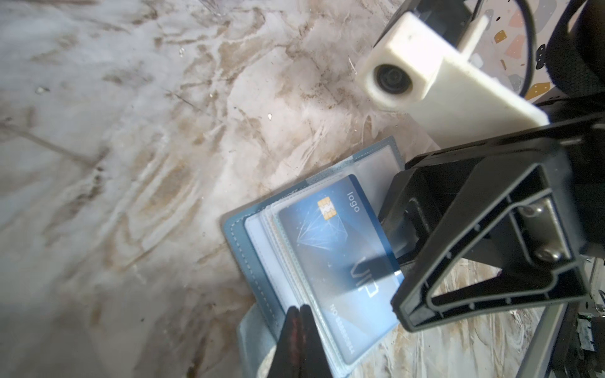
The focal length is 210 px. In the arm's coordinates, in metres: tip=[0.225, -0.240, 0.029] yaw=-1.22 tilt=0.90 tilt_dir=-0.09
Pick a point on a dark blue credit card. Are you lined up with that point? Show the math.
Dark blue credit card: at (337, 238)
Where the gripper would land if lowered straight down: (282, 316)
Gap right in the image ≈ 0.027 m
Gap up in the image ≈ 0.037 m
Image right, in the arm's axes = (cos(yaw), sin(yaw)) = (cos(-1.22), sin(-1.22)) = (0.344, -0.939)
Image up, in the arm's axes = (-sin(yaw), cos(yaw)) = (0.939, 0.344)
Move = gap right · image right + gap up · image up = 0.027 · (0.344, -0.939) + 0.037 · (0.939, 0.344) = (0.044, -0.013) m
Target = tip + move = (0.225, -0.240) + (0.044, -0.013) = (0.269, -0.253) m
Distance to move = √(0.044² + (-0.013)²) = 0.046 m
Lined up (within 0.02 m)? 0.046 ≥ 0.02, so no
